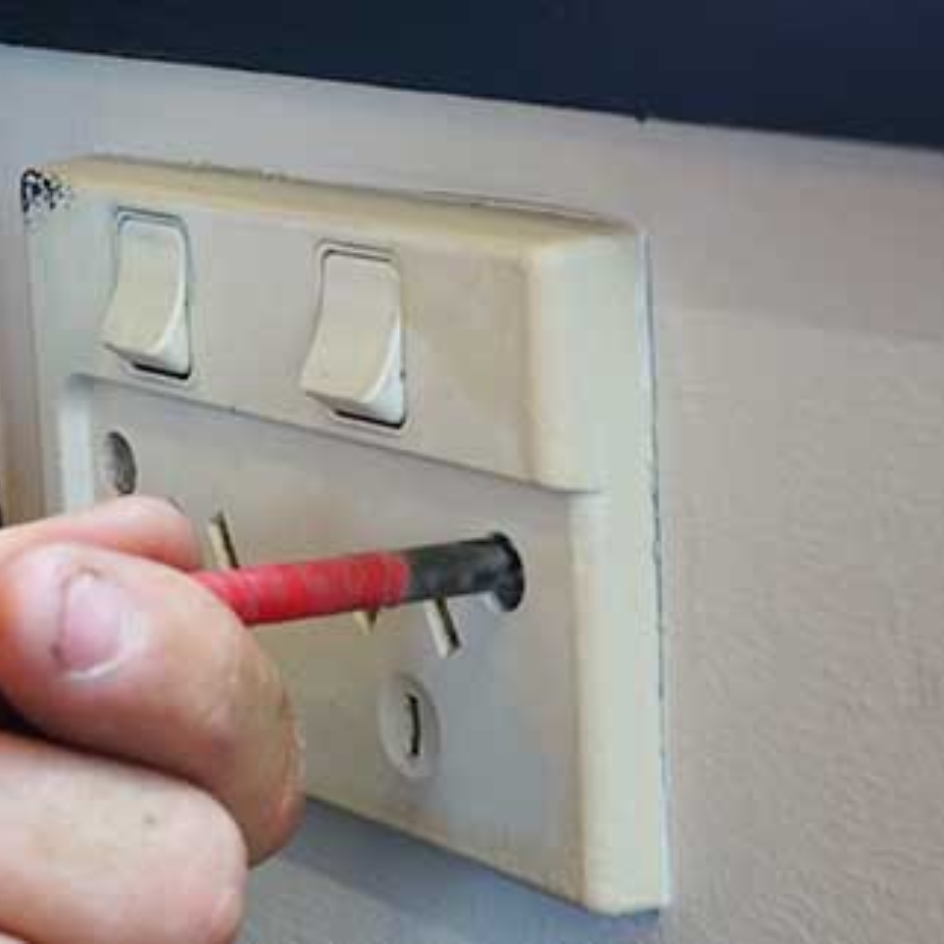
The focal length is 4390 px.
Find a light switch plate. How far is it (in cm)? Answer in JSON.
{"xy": [454, 466], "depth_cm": 59.4}
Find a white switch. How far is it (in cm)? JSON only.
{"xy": [360, 342], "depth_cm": 59.7}
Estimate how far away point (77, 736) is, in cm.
54.5
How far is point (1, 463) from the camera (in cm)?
71.0
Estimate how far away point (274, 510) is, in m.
0.633
